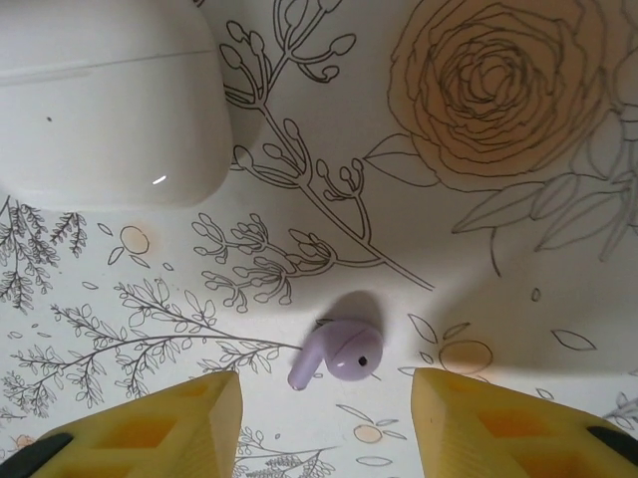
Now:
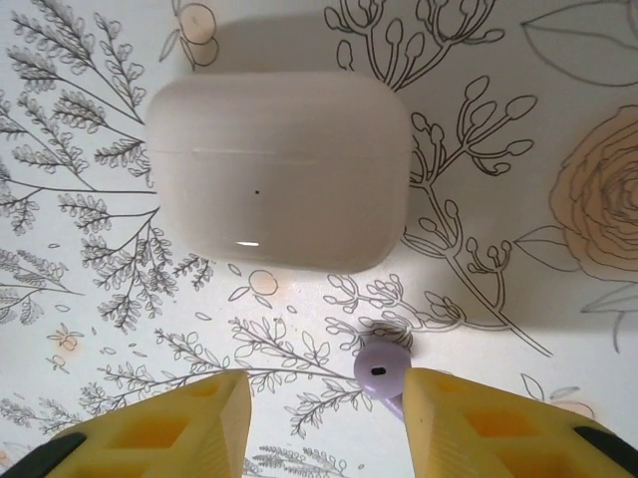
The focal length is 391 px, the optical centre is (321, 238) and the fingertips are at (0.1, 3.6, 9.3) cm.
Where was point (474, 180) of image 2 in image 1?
[306, 91]
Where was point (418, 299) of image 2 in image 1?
[284, 239]
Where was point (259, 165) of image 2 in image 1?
[43, 84]
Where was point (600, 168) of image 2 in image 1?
[431, 57]
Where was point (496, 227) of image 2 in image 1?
[342, 144]
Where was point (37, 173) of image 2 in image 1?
out of view
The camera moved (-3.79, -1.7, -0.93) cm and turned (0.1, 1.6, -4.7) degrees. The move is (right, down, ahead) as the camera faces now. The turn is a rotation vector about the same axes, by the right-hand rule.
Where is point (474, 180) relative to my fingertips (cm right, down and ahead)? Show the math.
Match in image 1: (306, 91)
Lens distortion: small
With the camera's turn undone = (306, 91) rotated by (-0.1, -1.6, 4.7) degrees = (307, 90)
Shift in x = 307 − 474 = -167 px
Pixels from centre = 307 − 321 = -14 px
Depth = (focal length × move right − pixels from centre × move ahead) ÷ shift = (391 × (-3.79) − (-14) × (-0.93)) ÷ (-167) = (-1481.89 − 13.02) ÷ (-167) = -1494.91 ÷ (-167) = 9.0 cm
Right of the camera = (x − centre x) × depth ÷ focal length = (474 − 321) × 9.0 ÷ 391 = 3.5 cm
Down from the camera = (y − centre y) × depth ÷ focal length = (180 − 238) × 9.0 ÷ 391 = -1.3 cm
From the fingertips = (right, down, depth) − fingertips = (3.5, -1.3, 9.0) − (0.1, 3.6, 9.3) = (3.4, -4.9, -0.3) cm
If I closed now, would that point be between the fingertips? no
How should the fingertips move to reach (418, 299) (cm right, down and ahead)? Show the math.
Match in image 1: (284, 239)
Lens distortion: small
With the camera's turn undone = (284, 239) rotated by (-0.1, -1.6, 4.7) degrees = (273, 236)
Shift in x = 273 − 418 = -145 px
Pixels from centre = 273 − 321 = -48 px
Depth = (focal length × move right − pixels from centre × move ahead) ÷ shift = (391 × (-3.79) − (-48) × (-0.93)) ÷ (-145) = (-1481.89 − 44.64) ÷ (-145) = -1526.53 ÷ (-145) = 10.5 cm
Right of the camera = (x − centre x) × depth ÷ focal length = (418 − 321) × 10.5 ÷ 391 = 2.6 cm
Down from the camera = (y − centre y) × depth ÷ focal length = (299 − 238) × 10.5 ÷ 391 = 1.6 cm
From the fingertips = (right, down, depth) − fingertips = (2.6, 1.6, 10.5) − (0.1, 3.6, 9.3) = (2.5, -2.0, 1.2) cm
If I closed now, would that point be between the fingertips? no
